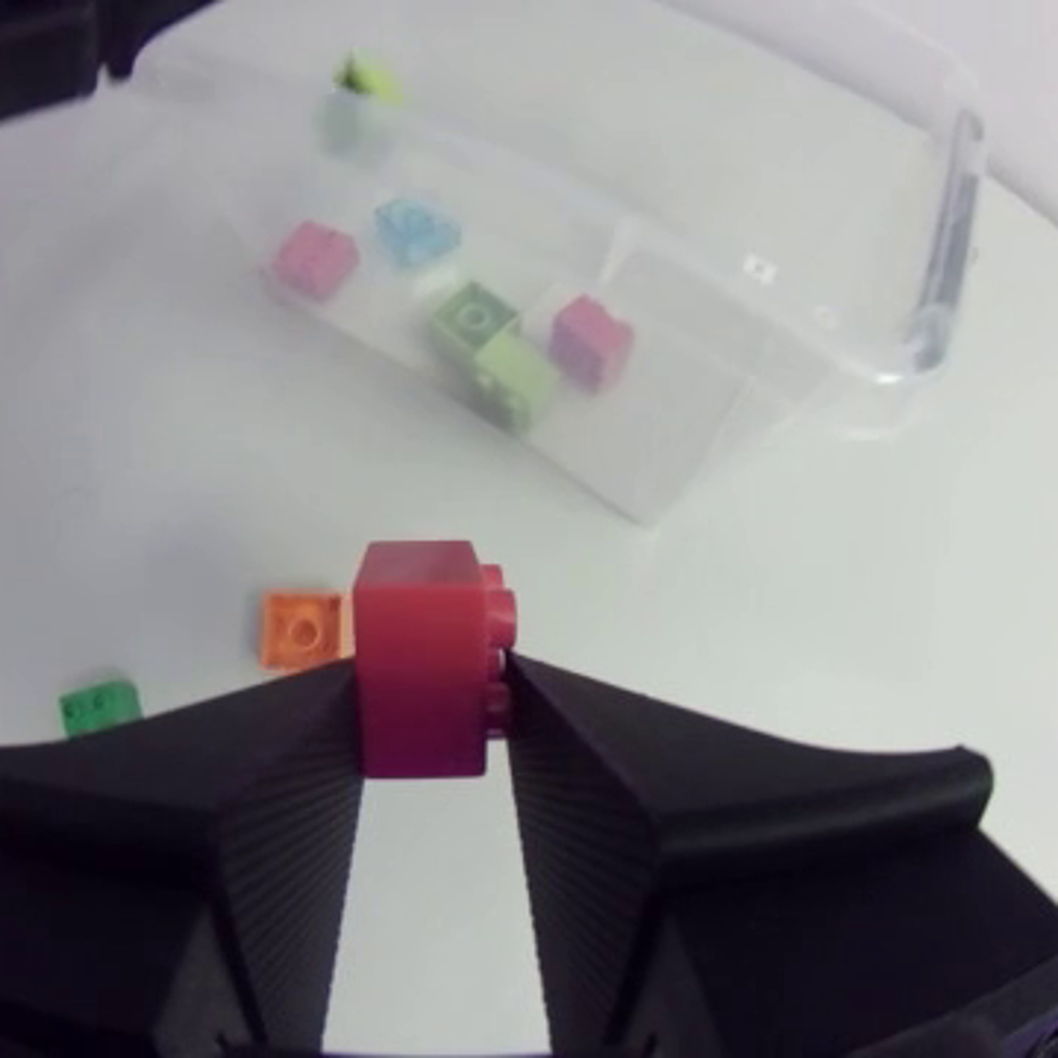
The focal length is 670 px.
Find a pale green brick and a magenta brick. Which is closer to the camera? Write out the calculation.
Pale green brick: at (518, 374), depth: about 23.5 cm
Magenta brick: at (595, 336), depth: about 17.8 cm
Comparison: 17.8 < 23.5
Closer to the camera: magenta brick
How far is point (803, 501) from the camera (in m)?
0.279
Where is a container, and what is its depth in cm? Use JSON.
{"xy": [800, 360], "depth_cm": 11.0}
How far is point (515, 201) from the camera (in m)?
0.125
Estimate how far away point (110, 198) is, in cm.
37.5
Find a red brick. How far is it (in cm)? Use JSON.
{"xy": [424, 615], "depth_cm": 9.7}
